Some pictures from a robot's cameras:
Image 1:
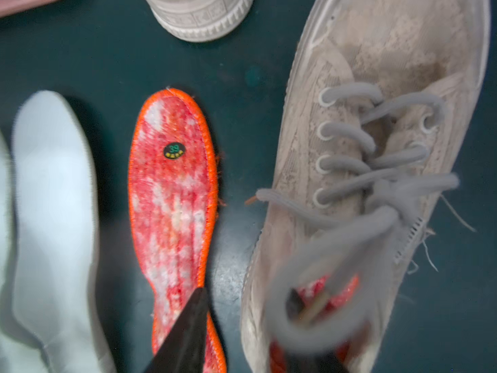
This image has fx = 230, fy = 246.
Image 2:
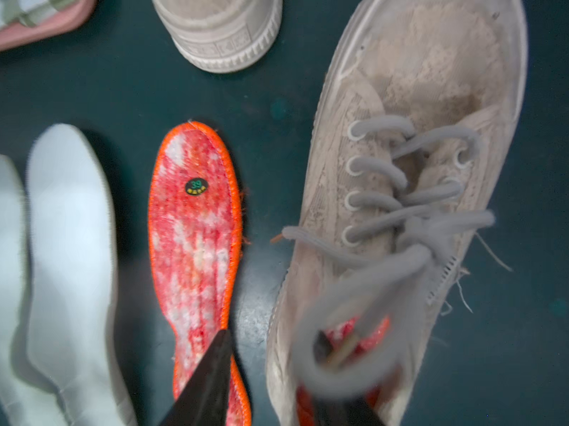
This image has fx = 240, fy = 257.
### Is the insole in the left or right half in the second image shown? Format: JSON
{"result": "left"}

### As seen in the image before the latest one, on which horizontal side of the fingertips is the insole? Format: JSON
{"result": "left"}

